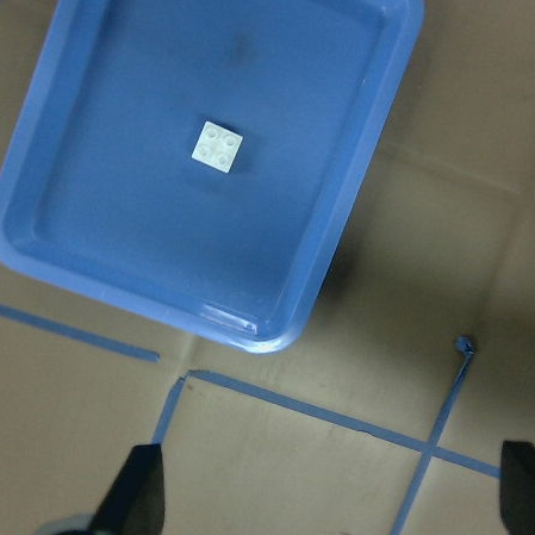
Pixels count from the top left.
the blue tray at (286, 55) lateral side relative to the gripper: Left
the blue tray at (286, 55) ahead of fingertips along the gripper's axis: 12 inches
